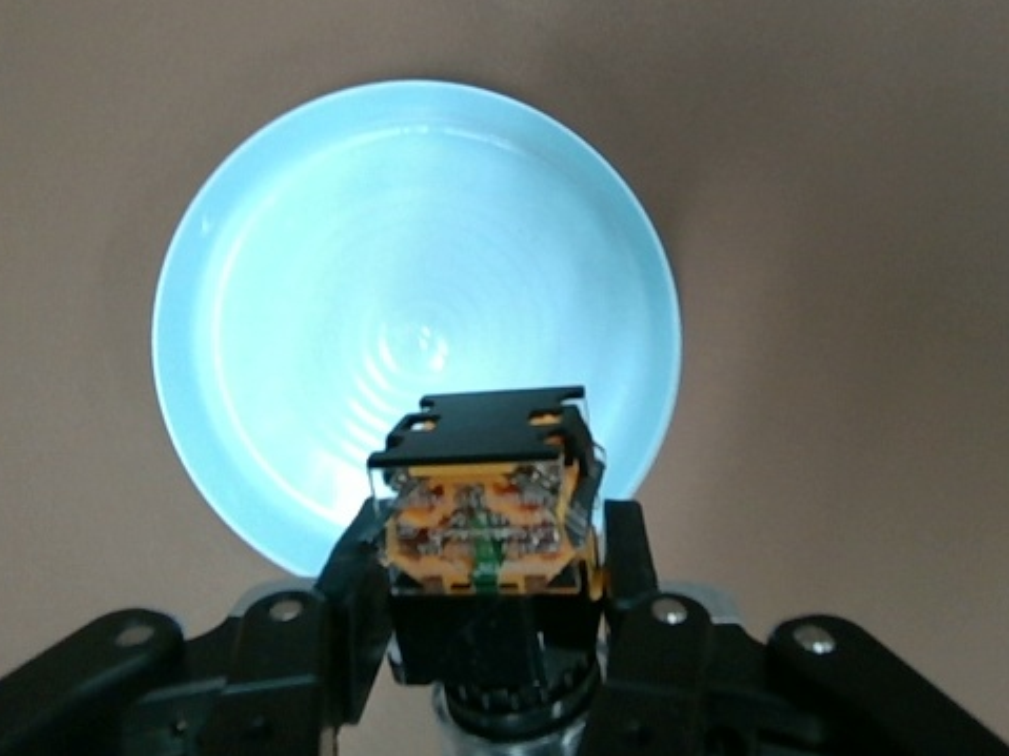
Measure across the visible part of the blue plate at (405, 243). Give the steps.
True size: about 18.5 cm
Edges: (155, 374), (662, 249)
Size in pixels = sqrt((662 - 155)^2 + (374 - 249)^2) = 522 px
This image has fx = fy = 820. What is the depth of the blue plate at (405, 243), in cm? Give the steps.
Depth = focal length * true size / size in pixels = 820 * 18.5 / 522 = 29.1 cm
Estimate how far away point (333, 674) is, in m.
0.114
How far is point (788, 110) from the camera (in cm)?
31.1
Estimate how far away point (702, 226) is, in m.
0.311
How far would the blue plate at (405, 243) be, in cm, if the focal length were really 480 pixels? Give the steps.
Depth = focal length * true size / size in pixels = 480 * 18.5 / 522 = 17.0 cm
